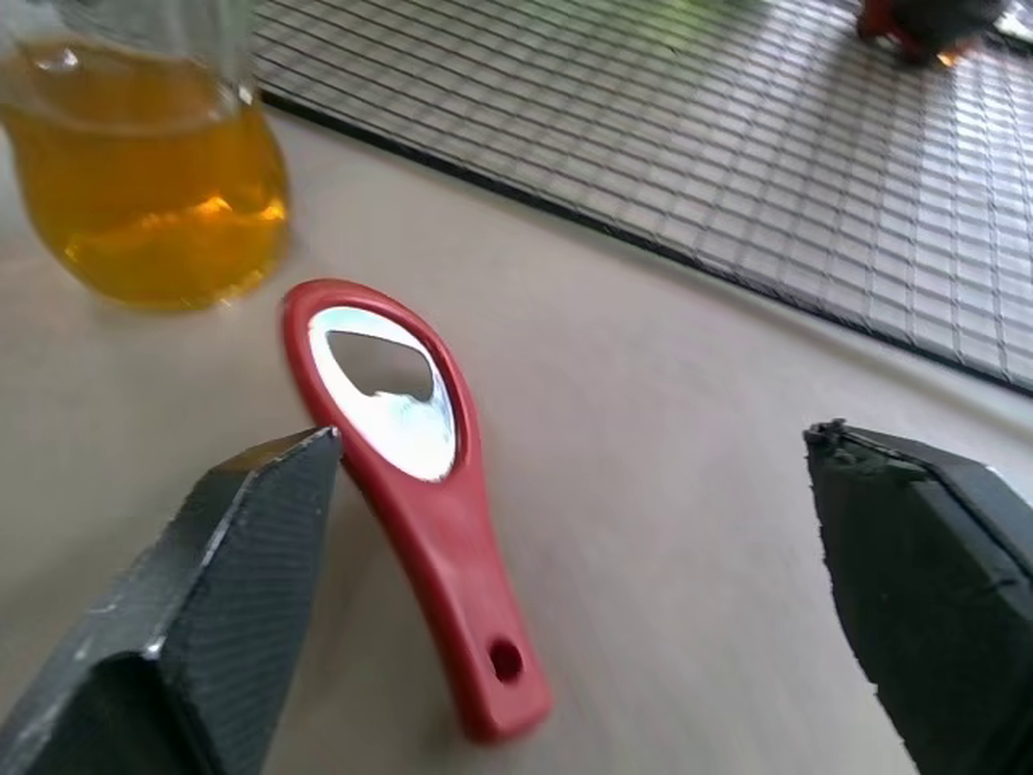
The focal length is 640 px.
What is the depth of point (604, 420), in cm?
14.5
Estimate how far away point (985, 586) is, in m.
0.061
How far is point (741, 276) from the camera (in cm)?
18.3
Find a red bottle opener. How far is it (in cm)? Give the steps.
Location: (410, 459)
Endpoints: (330, 279), (543, 716)
Apparent size = √((543 - 330)² + (716 - 279)²) = 486 px
Actual size ≈ 9.8 cm
Depth = focal length × actual size / apparent size = 640 × 9.8 / 486 = 12.9 cm
